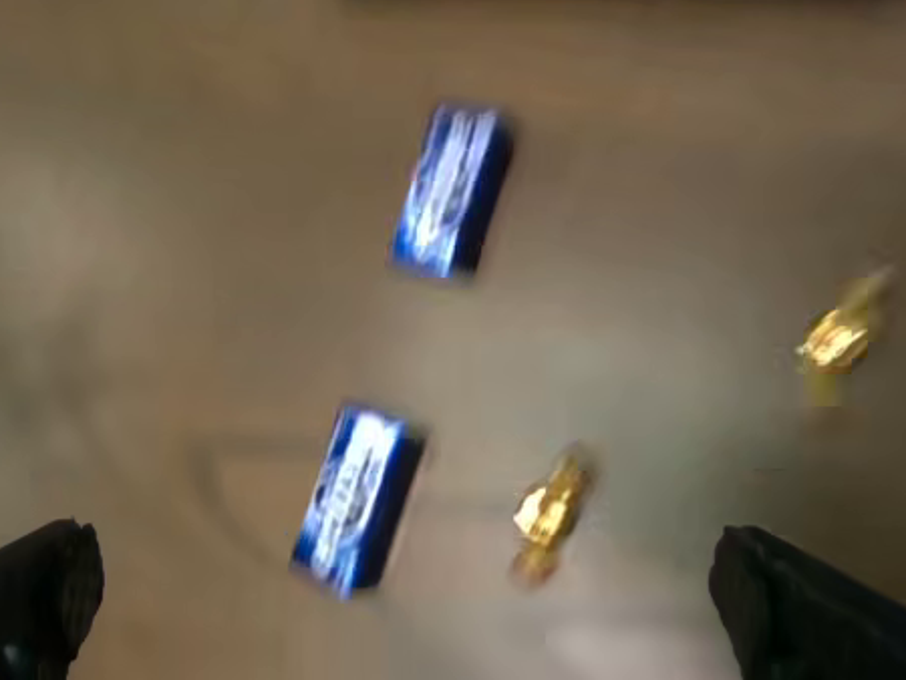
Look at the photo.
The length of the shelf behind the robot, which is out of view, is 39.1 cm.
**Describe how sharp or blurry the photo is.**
Blurry and soft

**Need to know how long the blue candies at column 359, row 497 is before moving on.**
Approx. 7.8 cm.

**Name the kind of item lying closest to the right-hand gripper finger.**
A gold-wrapped item

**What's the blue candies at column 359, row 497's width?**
Approx. 4.2 cm.

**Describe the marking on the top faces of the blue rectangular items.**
Pale, whitish blurred print

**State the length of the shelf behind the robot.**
The shelf behind the robot is 39.1 cm long.

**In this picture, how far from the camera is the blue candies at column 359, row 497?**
Approx. 28.4 cm.

